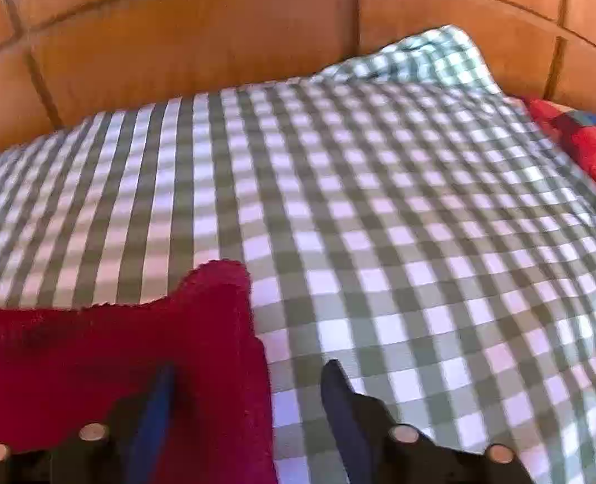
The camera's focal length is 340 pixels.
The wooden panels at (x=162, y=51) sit 0.357 metres from the camera.
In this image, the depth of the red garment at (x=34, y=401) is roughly 0.110 metres.
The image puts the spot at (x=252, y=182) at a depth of 0.250 metres.
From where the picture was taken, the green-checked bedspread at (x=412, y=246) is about 0.213 metres away.
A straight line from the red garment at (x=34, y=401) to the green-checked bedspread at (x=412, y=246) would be 0.224 metres long.
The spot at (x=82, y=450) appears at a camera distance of 0.055 metres.
